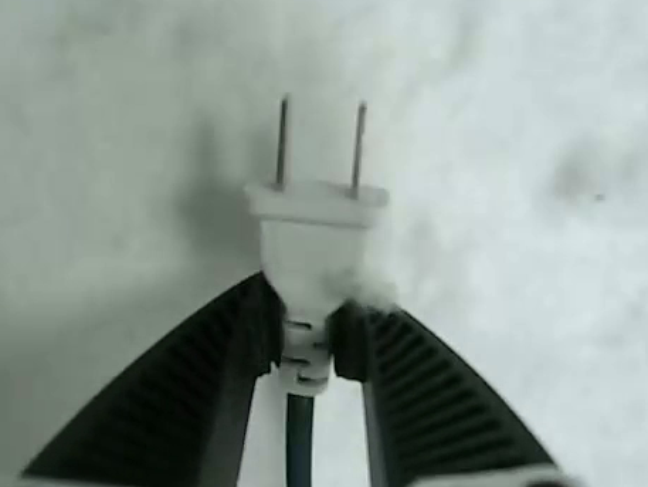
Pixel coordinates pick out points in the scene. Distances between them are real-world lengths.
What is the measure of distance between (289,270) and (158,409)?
37mm

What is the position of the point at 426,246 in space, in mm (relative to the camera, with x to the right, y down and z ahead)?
(22, 1, 134)

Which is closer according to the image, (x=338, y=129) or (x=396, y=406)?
(x=396, y=406)

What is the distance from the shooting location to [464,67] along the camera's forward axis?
127mm

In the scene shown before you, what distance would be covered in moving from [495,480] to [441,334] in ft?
0.188

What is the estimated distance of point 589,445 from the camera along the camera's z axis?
13.9 centimetres

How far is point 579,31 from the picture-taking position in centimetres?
12.5

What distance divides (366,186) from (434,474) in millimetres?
61

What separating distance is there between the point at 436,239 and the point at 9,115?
0.092 metres

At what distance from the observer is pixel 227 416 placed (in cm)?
10.2

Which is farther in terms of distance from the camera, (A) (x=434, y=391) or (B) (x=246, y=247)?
(B) (x=246, y=247)

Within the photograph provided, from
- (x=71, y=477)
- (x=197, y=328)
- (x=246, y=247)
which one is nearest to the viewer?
(x=71, y=477)

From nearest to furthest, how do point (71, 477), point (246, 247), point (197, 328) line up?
point (71, 477)
point (197, 328)
point (246, 247)

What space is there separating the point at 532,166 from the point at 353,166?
3.7cm

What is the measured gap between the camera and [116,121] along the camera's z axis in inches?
5.24

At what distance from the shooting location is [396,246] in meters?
0.134

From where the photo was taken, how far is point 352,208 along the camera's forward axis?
11.5 centimetres

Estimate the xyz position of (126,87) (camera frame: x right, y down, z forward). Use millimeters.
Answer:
(-40, -32, 132)

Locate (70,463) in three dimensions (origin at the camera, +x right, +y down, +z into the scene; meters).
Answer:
(-0.033, 0.029, 0.086)

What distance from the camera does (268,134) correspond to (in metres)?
0.132

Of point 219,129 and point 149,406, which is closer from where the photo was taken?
point 149,406

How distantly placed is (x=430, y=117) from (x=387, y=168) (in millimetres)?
14

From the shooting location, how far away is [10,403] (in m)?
0.145
